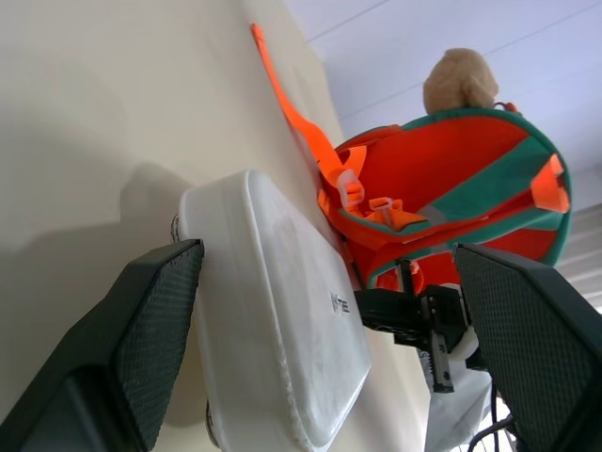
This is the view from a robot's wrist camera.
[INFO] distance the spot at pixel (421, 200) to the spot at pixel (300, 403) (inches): 13.5
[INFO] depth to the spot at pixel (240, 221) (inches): 4.2
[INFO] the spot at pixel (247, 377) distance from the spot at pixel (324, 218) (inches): 13.0
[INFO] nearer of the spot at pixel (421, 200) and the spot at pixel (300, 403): spot at pixel (300, 403)
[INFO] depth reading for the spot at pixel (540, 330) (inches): 2.6
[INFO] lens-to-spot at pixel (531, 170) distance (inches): 14.0
